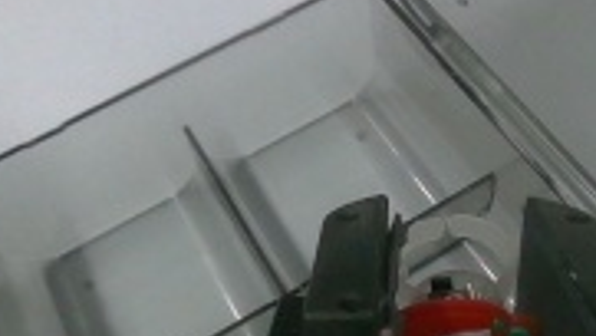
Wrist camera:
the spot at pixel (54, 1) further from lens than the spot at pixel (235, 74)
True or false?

True

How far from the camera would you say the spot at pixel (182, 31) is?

Around 26 cm.

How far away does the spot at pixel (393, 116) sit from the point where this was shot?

It's roughly 22 cm from the lens.

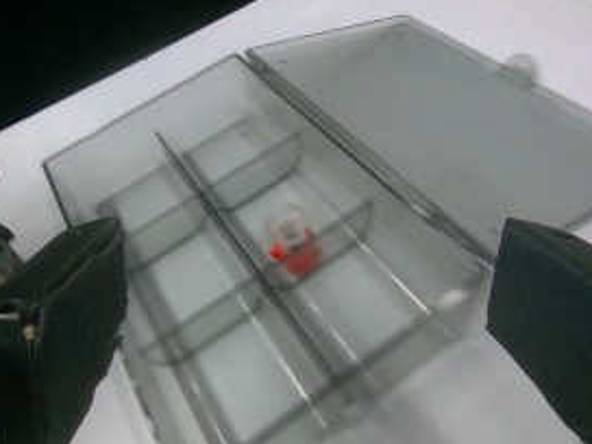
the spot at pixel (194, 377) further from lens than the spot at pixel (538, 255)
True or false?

True

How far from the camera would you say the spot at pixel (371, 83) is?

Around 29 cm.

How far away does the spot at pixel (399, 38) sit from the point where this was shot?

It's roughly 31 cm from the lens.

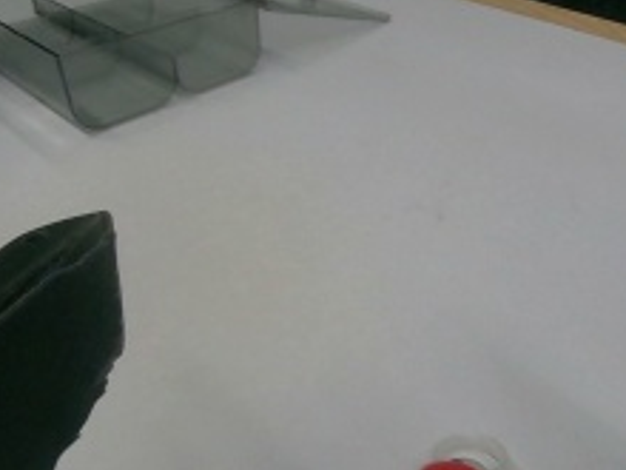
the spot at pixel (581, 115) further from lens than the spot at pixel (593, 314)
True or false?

True

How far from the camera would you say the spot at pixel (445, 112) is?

Around 34 cm.

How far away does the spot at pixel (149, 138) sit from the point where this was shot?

It's roughly 32 cm from the lens.

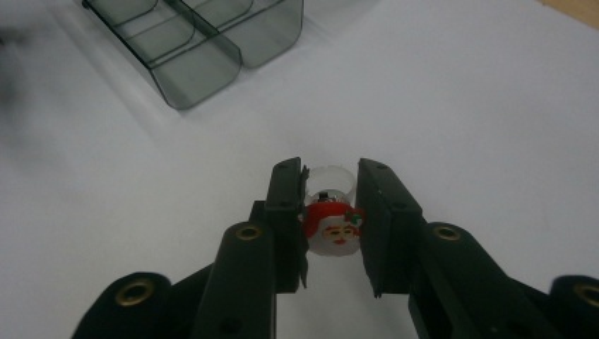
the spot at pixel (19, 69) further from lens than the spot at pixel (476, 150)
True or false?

True

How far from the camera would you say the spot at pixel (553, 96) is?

Around 23 cm.

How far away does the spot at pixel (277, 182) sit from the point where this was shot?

It's roughly 9 cm from the lens.

